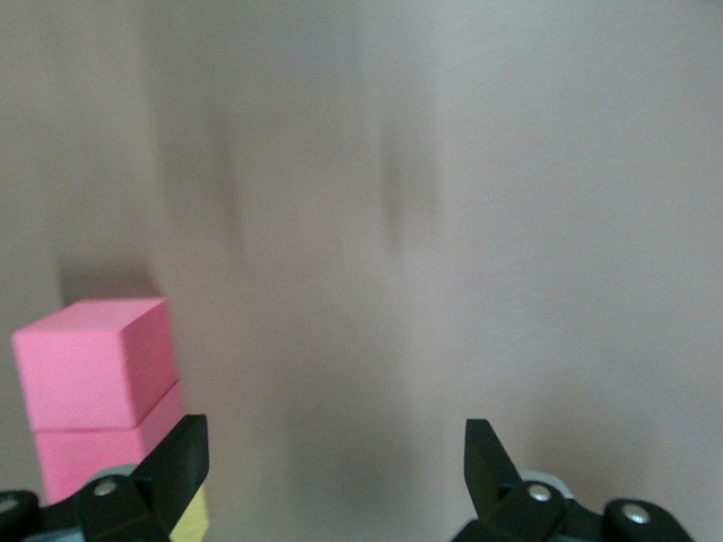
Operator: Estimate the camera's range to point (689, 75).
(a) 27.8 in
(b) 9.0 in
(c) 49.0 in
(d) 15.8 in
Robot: (b)
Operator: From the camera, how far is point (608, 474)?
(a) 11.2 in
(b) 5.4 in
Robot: (a)
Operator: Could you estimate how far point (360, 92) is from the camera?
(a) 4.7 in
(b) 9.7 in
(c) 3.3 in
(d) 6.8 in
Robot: (b)
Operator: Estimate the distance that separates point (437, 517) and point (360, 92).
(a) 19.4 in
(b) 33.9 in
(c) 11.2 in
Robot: (c)
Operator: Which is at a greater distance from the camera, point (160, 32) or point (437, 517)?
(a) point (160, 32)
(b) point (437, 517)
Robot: (b)
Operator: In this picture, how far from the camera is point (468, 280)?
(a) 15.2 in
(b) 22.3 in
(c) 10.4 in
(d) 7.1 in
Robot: (c)
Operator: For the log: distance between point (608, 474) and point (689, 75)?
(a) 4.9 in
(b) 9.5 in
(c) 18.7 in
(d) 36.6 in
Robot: (b)
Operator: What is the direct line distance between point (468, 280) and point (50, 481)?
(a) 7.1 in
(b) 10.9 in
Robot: (b)
